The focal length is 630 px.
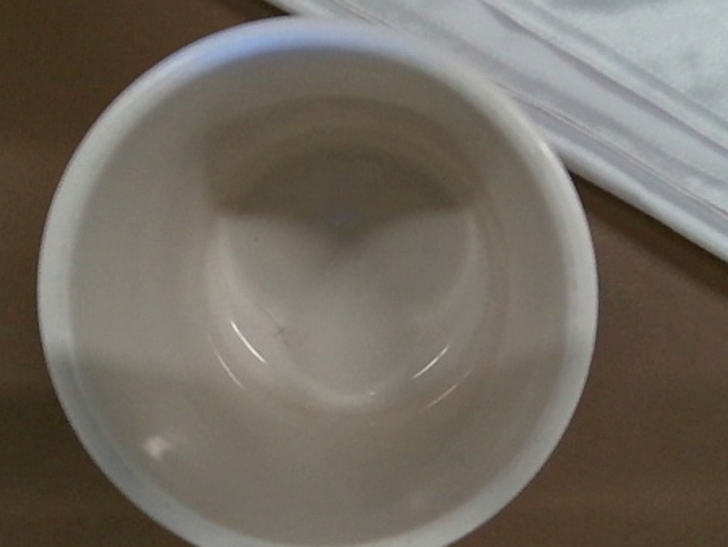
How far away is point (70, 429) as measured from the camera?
0.204 meters

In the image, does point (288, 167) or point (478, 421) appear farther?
point (288, 167)

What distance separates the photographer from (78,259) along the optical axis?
12.1 centimetres

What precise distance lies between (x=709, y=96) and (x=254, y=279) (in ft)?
0.548

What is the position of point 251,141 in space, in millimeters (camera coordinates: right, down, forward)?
(-28, -32, 158)

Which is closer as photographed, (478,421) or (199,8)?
(478,421)

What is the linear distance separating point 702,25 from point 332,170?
0.144 metres

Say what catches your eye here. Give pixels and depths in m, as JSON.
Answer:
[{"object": "mug", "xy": [319, 296], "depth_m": 0.184}]

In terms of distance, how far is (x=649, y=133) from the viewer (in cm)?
21.2

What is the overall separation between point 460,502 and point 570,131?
0.459 feet

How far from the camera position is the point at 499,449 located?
0.126 m

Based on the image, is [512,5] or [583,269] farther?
[512,5]

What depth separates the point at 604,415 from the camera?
0.208m

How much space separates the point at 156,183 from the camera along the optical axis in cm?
14.0

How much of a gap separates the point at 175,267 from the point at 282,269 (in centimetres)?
3.3

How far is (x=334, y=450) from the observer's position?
0.160 metres

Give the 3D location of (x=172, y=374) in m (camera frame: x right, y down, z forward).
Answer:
(-0.045, 0.024, 0.148)

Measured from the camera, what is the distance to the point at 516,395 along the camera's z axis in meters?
0.134
